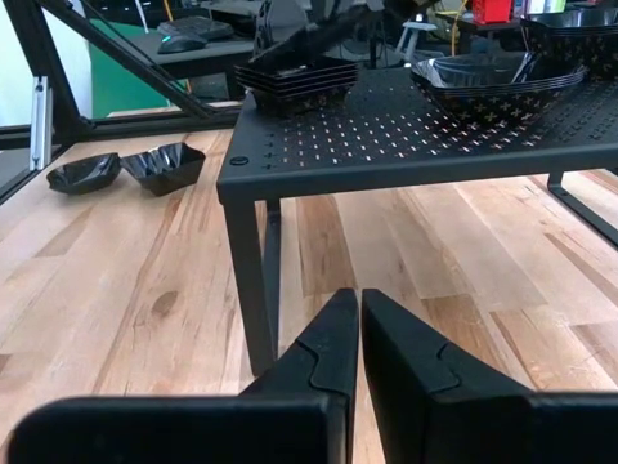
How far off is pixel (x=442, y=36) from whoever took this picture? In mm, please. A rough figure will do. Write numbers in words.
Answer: Three thousand thirty-one millimetres.
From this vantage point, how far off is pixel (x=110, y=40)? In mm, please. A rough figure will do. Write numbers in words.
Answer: Six hundred fifty-six millimetres.
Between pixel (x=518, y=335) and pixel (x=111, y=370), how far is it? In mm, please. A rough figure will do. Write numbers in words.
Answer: Two hundred seventy-six millimetres.
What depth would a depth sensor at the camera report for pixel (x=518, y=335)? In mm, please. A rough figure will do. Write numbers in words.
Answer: Two hundred seventy-eight millimetres.
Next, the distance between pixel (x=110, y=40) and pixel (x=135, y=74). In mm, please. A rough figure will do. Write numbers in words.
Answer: Fifty-eight millimetres.
